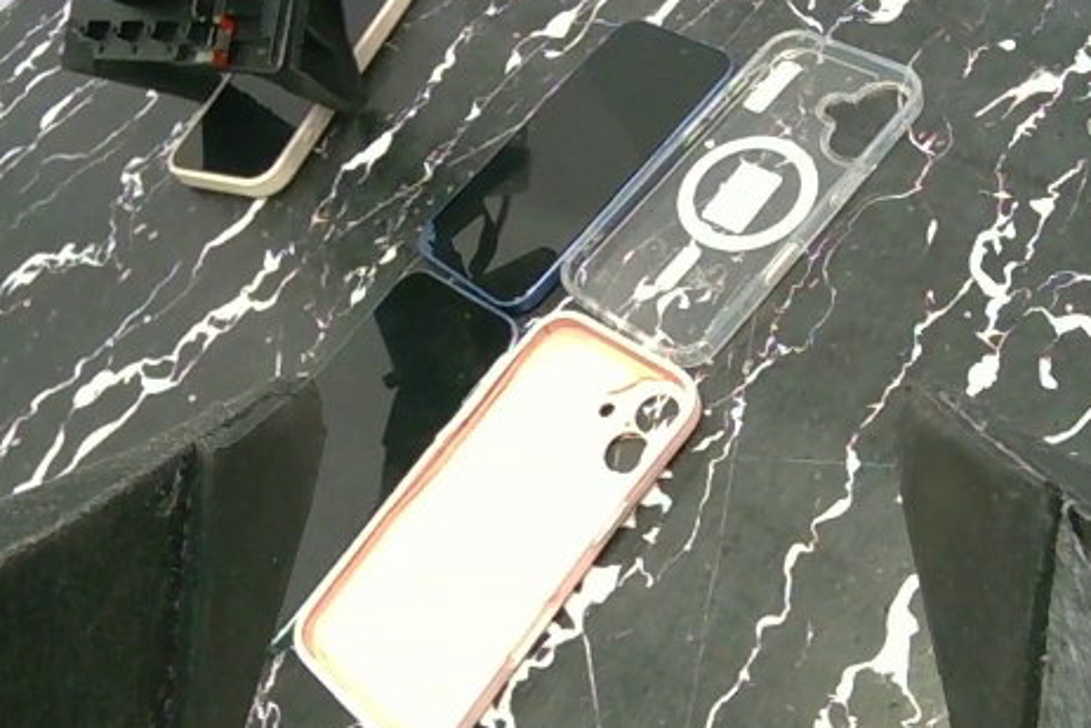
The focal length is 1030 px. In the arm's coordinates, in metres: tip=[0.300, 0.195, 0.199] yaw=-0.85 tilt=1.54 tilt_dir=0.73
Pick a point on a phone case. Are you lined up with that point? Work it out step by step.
Phone case: at (430, 611)
Going straight down, the gripper lands at: (821, 720)
Gap right in the picture: about -0.125 m
Gap up in the picture: about 0.044 m
Picture right, in the arm's axes = (cos(yaw), sin(yaw)) = (cos(-0.85), sin(-0.85)) = (0.660, -0.751)
Picture up, in the arm's axes = (-sin(yaw), cos(yaw)) = (0.751, 0.660)
Move = gap right * picture right + gap up * picture up = -0.125 * (0.660, -0.751) + 0.044 * (0.751, 0.660) = (-0.049, 0.123) m
New position = tip + move = (0.300, 0.195) + (-0.049, 0.123) = (0.251, 0.318) m
Distance to move = sqrt((-0.049)^2 + 0.123^2) = 0.132 m
Lined up (within 0.02 m)? 0.132 >= 0.02, so no
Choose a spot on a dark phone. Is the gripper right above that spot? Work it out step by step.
Dark phone: at (498, 234)
Going straight down, the gripper lands at: (821, 720)
Gap right in the picture: about -0.108 m
Gap up in the picture: about 0.196 m
Picture right, in the arm's axes = (cos(yaw), sin(yaw)) = (cos(-0.85), sin(-0.85)) = (0.660, -0.751)
Picture up, in the arm's axes = (-sin(yaw), cos(yaw)) = (0.751, 0.660)
Move = gap right * picture right + gap up * picture up = -0.108 * (0.660, -0.751) + 0.196 * (0.751, 0.660) = (0.076, 0.210) m
New position = tip + move = (0.300, 0.195) + (0.076, 0.210) = (0.376, 0.405) m
Distance to move = sqrt(0.076^2 + 0.210^2) = 0.223 m
Lined up (within 0.02 m)? 0.223 >= 0.02, so no
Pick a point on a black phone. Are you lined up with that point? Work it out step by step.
Black phone: at (255, 128)
Going straight down, the gripper lands at: (821, 720)
Gap right in the picture: about -0.242 m
Gap up in the picture: about 0.293 m
Picture right, in the arm's axes = (cos(yaw), sin(yaw)) = (cos(-0.85), sin(-0.85)) = (0.660, -0.751)
Picture up, in the arm's axes = (-sin(yaw), cos(yaw)) = (0.751, 0.660)
Move = gap right * picture right + gap up * picture up = -0.242 * (0.660, -0.751) + 0.293 * (0.751, 0.660) = (0.060, 0.375) m
New position = tip + move = (0.300, 0.195) + (0.060, 0.375) = (0.360, 0.570) m
Distance to move = sqrt(0.060^2 + 0.375^2) = 0.380 m
Lined up (within 0.02 m)? 0.380 >= 0.02, so no
